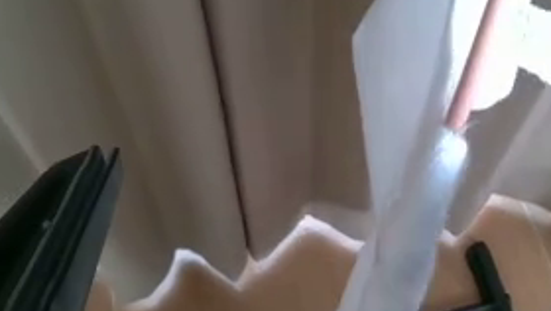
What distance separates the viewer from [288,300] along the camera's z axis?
1208 mm

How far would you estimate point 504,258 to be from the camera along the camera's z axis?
1238 mm

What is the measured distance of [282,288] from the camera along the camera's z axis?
122.1cm

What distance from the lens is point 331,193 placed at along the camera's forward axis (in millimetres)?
1080

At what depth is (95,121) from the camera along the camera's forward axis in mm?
737

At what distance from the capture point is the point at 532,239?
4.143 feet

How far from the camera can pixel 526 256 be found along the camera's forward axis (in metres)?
1.24
